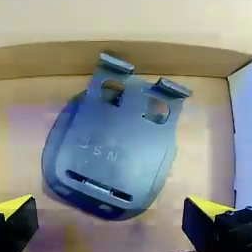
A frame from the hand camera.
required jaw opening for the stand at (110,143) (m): 0.073
